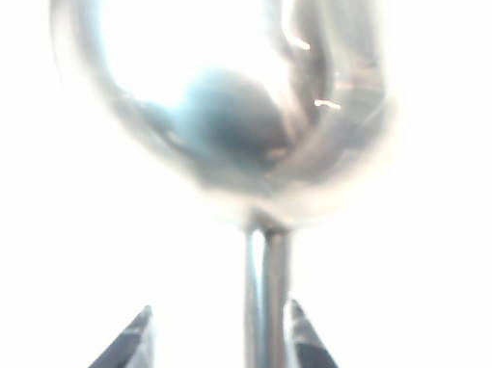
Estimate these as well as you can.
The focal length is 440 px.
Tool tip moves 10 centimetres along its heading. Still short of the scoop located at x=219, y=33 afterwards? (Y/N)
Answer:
Y
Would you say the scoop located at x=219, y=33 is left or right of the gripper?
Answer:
Pretty sure it's left.
